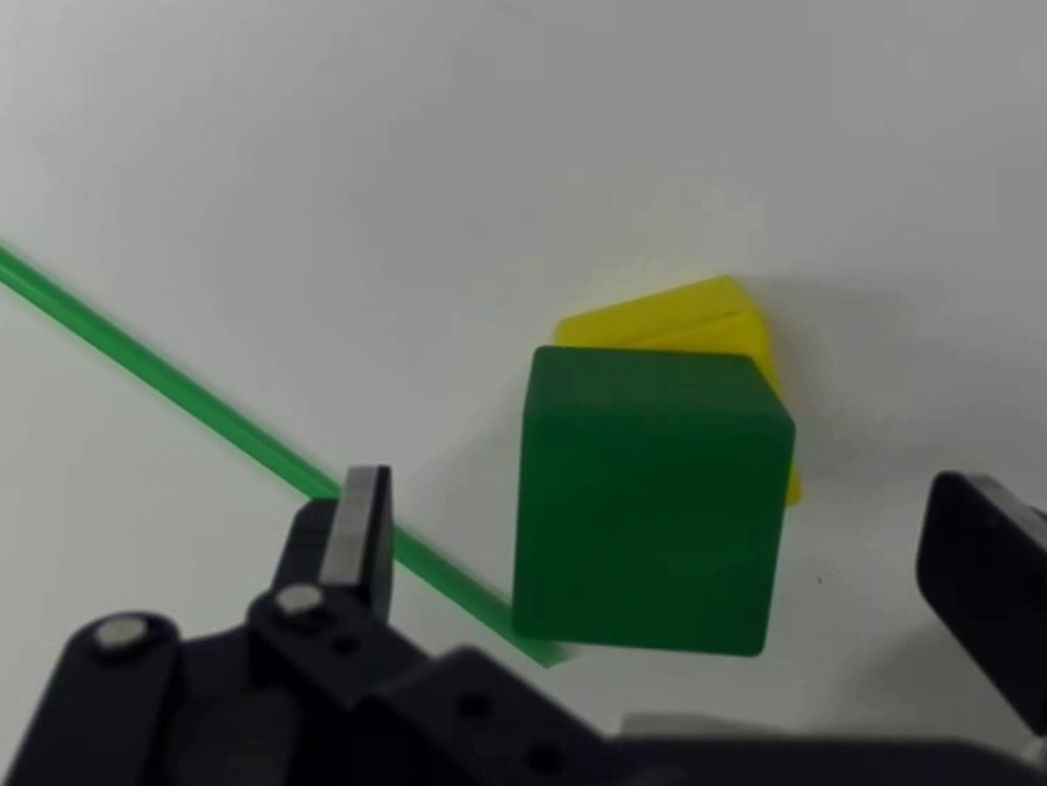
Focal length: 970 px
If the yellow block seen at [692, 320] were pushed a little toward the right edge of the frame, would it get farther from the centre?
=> yes
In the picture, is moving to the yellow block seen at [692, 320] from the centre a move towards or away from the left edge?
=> away from
